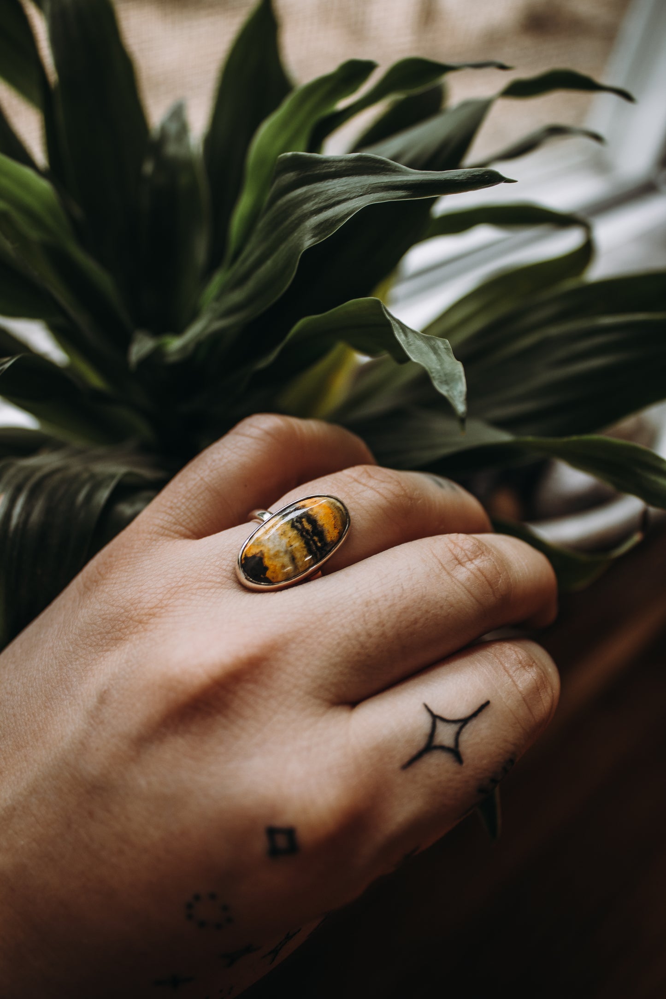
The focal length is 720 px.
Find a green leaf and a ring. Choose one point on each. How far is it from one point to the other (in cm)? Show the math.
Green leaf: at (307, 225), depth ≈ 13.8 cm
Ring: at (291, 543), depth ≈ 13.7 cm
Difference across the image ≈ 6.1 cm
Depth difference = 13.8 - 13.7 = 0.1 cm
Straight-line distance = √(difference across the image² + depth difference²) = √(6.1² + 0.1²) = 6.1 cm
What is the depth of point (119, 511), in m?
0.164
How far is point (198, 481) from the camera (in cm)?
15.0
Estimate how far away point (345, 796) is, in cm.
11.9
